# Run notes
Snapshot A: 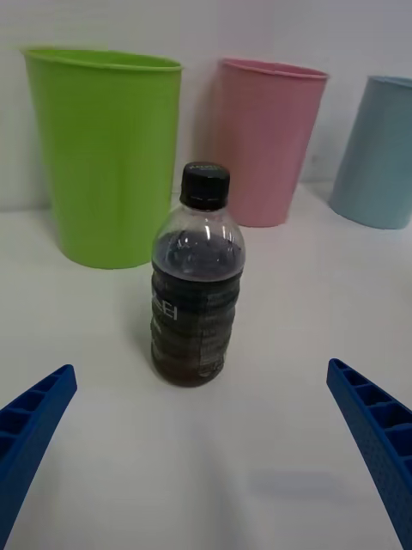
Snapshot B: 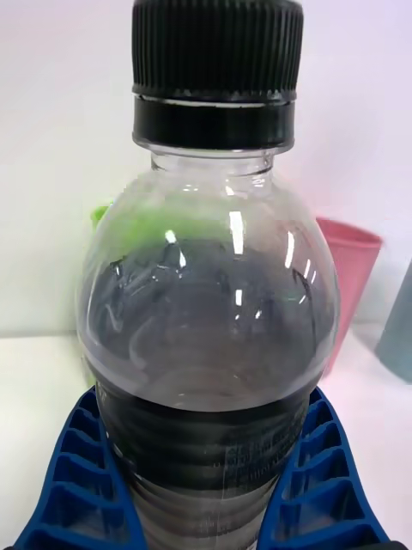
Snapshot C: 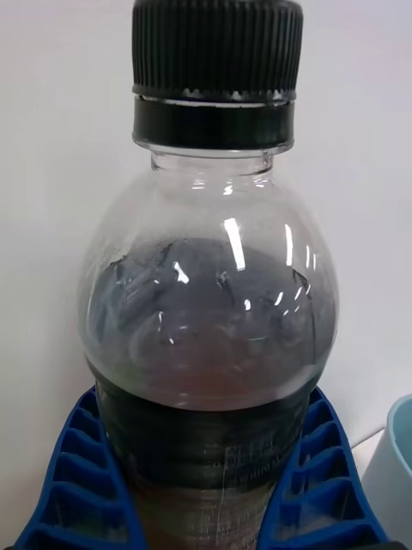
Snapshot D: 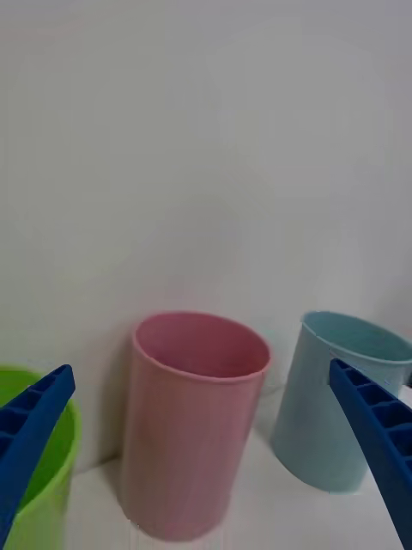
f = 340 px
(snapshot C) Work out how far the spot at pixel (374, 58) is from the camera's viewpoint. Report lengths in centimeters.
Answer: 22.9
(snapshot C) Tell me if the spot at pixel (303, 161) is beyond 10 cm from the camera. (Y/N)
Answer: Y
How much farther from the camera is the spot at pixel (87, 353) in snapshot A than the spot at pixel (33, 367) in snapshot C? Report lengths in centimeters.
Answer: 12.0
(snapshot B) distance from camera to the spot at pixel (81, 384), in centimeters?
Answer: 43.8
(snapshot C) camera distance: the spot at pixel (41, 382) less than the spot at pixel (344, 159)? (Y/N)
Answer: Y
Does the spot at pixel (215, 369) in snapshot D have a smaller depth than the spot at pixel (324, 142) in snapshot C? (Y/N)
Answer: N
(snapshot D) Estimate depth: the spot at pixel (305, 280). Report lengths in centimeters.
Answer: 65.0
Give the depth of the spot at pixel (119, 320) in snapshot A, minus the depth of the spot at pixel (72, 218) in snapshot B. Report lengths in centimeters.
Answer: -11.1
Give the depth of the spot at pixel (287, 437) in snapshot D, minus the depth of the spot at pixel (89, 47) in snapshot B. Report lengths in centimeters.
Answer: 12.9
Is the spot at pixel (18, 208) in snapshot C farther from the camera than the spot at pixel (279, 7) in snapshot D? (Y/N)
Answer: N
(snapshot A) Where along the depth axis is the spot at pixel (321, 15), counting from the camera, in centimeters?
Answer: 55.2
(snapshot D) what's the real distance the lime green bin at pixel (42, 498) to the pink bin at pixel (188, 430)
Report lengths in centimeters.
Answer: 17.8
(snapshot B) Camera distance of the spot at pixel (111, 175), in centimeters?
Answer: 45.3
